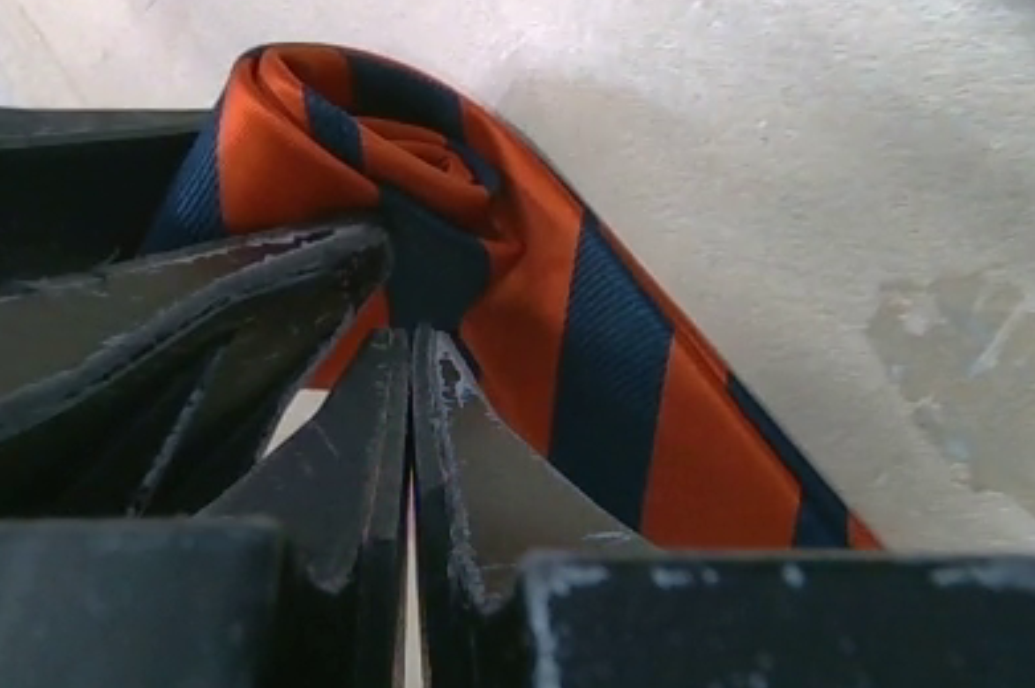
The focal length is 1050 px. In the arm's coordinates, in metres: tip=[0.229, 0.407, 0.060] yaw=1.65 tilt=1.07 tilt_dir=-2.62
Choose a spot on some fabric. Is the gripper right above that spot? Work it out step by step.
Fabric: pixel (586, 355)
Going straight down, the gripper lands at: (411, 353)
Error right in the picture ≈ 0.006 m
Error up in the picture ≈ -0.002 m
Picture right, in the arm's axes = (cos(yaw), sin(yaw)) = (cos(1.65), sin(1.65)) = (-0.079, 0.997)
Picture up, in the arm's axes = (-sin(yaw), cos(yaw)) = (-0.997, -0.079)
Move = error right × picture right + error up × picture up = 0.006 × (-0.079, 0.997) + (-0.002) × (-0.997, -0.079) = (0.002, 0.006) m
New position = tip + move = (0.229, 0.407) + (0.002, 0.006) = (0.231, 0.413) m
Distance to move = √(0.002² + 0.006²) = 0.006 m
Lined up (within 0.02 m)? 0.006 < 0.02, so yes
